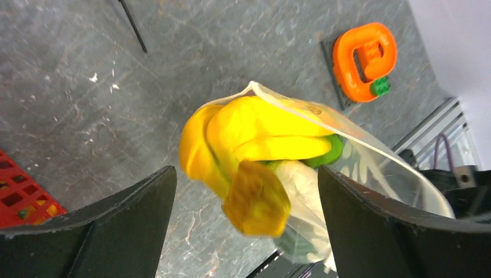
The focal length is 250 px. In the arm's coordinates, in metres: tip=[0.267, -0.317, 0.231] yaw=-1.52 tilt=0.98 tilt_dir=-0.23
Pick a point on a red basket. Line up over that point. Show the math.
Red basket: at (29, 207)
Spot straight below the gripper: (188, 160)
Error right in the picture ≈ -0.152 m
Error up in the picture ≈ -0.037 m
Picture right, in the arm's axes = (cos(yaw), sin(yaw)) = (cos(-1.52), sin(-1.52)) = (0.051, -0.999)
Picture up, in the arm's axes = (-sin(yaw), cos(yaw)) = (0.999, 0.051)
Move = error right × picture right + error up × picture up = -0.152 × (0.051, -0.999) + (-0.037) × (0.999, 0.051) = (-0.045, 0.150) m
Goal = tip + move = (0.267, -0.317) + (-0.045, 0.150) = (0.222, -0.167) m
Distance to move = √((-0.045)² + 0.150²) = 0.157 m
Lined up already (within 0.02 m)? 0.157 ≥ 0.02, so no
